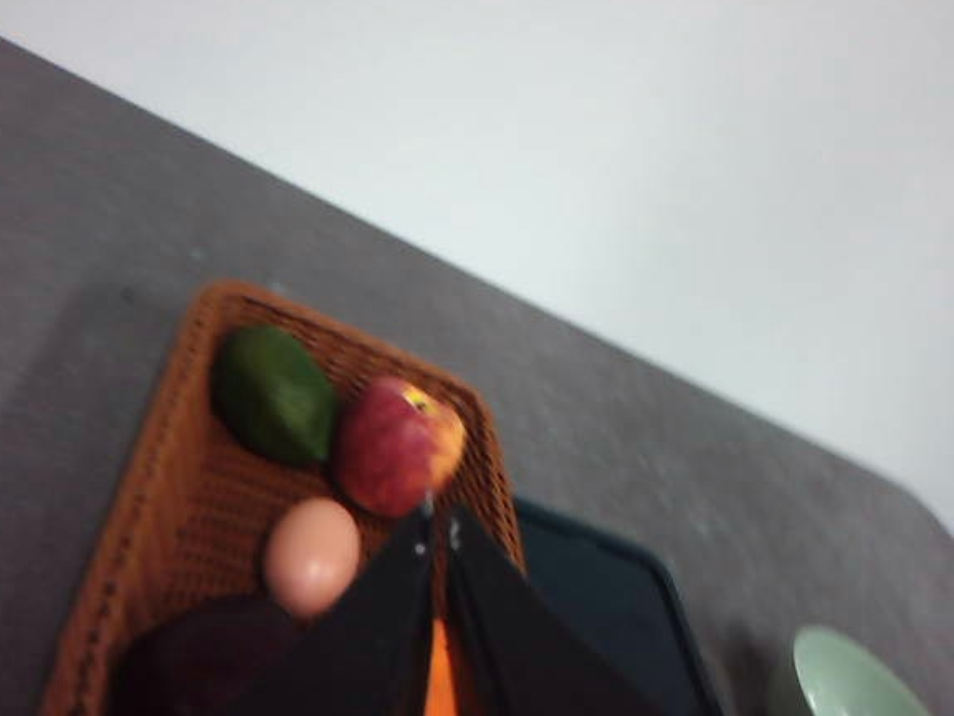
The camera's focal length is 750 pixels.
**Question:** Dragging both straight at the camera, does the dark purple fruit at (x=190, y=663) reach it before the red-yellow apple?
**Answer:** yes

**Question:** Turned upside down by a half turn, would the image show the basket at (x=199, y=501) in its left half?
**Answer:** no

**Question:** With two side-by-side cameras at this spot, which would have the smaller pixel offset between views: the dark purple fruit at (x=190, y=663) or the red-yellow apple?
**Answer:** the red-yellow apple

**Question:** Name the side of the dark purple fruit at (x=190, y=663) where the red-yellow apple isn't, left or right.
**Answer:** left

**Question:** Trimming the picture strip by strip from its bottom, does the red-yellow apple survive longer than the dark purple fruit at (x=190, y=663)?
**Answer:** yes

